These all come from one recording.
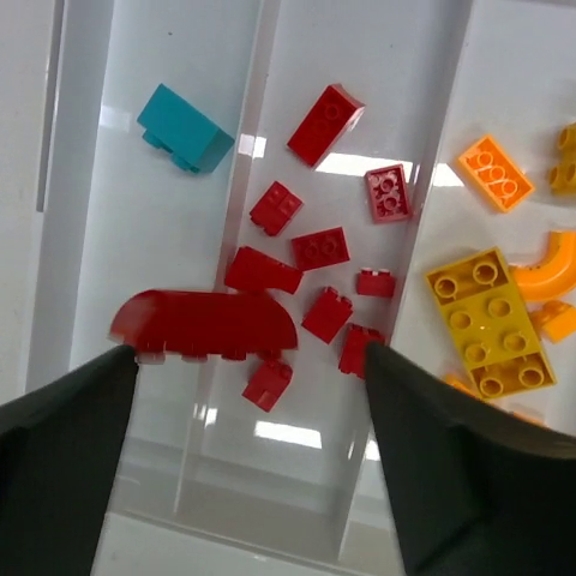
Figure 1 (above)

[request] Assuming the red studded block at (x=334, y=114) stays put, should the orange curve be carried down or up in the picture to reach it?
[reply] Up
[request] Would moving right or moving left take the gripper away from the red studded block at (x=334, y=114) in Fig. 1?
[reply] Left
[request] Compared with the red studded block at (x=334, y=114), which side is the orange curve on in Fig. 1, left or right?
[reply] Right
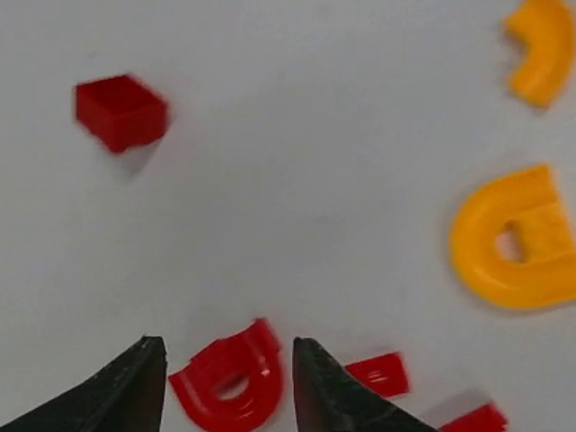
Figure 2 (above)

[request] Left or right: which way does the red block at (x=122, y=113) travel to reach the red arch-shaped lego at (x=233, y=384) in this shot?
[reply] Right
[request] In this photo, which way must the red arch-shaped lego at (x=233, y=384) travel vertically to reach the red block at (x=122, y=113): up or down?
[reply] Up
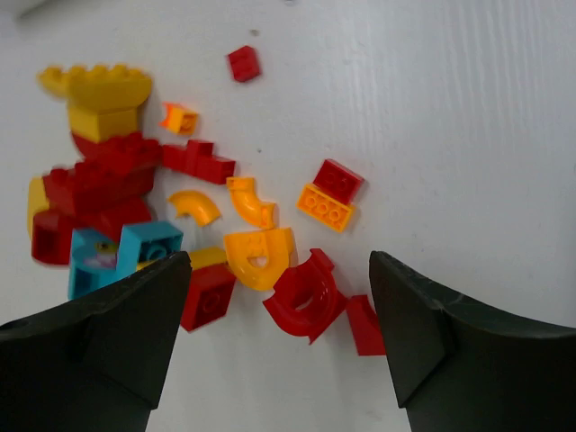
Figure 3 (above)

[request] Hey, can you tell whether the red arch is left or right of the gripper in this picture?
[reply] Right
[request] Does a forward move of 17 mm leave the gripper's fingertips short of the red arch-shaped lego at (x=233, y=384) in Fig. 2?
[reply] Yes
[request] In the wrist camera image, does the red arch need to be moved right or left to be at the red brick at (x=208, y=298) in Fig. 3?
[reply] Left
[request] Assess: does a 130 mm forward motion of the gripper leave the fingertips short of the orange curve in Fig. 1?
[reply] No
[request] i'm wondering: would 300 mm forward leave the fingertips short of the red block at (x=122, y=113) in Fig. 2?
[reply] No
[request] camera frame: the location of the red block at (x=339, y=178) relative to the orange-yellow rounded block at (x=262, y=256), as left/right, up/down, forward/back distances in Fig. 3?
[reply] Right by 46 mm, up by 48 mm, back by 42 mm
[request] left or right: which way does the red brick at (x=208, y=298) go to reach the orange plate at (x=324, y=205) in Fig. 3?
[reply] Right
